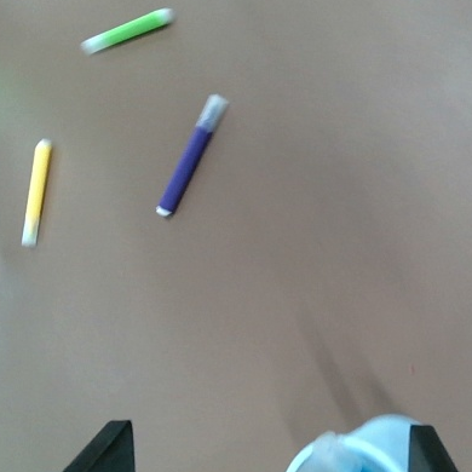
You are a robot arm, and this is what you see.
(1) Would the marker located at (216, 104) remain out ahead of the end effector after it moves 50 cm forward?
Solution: no
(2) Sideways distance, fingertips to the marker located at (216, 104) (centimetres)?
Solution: 7.6 left
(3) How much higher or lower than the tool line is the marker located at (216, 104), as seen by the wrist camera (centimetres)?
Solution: 18.3 up
